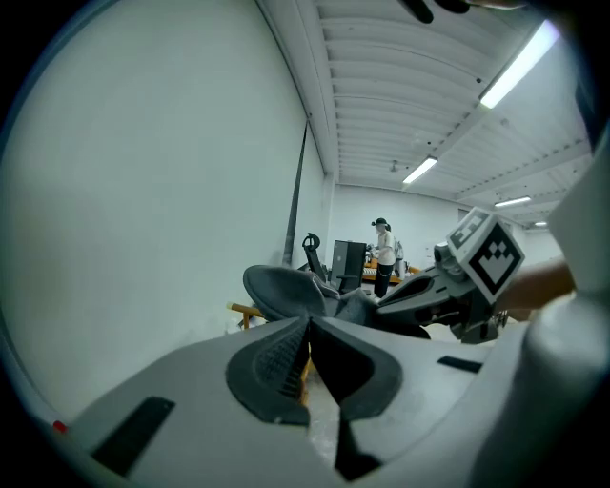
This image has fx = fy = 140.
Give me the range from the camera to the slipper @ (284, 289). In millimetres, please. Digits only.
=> 194
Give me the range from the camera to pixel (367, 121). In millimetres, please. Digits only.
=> 1724
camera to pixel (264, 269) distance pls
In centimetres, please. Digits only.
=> 21.9
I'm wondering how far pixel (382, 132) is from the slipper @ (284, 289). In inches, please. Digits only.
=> 113.1
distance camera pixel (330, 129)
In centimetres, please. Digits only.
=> 185.0
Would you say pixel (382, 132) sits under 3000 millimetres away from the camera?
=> yep
